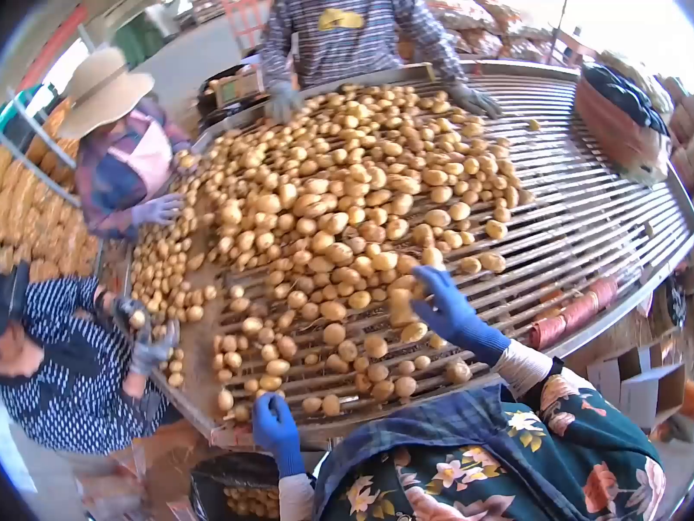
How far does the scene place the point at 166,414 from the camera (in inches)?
22.16

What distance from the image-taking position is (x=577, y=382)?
22.7cm

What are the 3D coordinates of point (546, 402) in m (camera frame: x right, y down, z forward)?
(0.231, 0.164, 0.210)

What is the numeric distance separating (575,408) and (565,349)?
11.78 inches

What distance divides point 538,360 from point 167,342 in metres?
0.667

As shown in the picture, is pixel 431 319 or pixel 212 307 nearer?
pixel 431 319

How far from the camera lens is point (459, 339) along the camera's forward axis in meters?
0.356

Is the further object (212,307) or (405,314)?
(212,307)

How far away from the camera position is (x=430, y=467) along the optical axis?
16.7cm

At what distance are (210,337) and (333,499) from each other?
50.7 centimetres

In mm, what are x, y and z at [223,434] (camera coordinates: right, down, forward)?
(-272, 374, 440)

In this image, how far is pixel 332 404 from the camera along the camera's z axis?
17.79 inches

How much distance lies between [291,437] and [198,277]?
465 millimetres

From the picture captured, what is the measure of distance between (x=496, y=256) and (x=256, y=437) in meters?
0.593

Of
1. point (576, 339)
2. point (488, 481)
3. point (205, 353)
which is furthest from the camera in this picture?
point (205, 353)

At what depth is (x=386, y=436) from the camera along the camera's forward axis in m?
0.223

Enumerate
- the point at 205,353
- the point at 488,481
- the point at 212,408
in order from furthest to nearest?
the point at 205,353 → the point at 212,408 → the point at 488,481

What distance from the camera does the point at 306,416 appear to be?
45.4 centimetres

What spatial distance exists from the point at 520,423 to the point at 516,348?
0.159 metres

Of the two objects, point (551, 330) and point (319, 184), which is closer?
point (551, 330)

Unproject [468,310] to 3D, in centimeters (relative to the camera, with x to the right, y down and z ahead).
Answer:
(18.6, 7.6, 37.3)

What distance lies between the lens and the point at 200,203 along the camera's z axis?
71.3cm

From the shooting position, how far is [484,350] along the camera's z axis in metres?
0.333
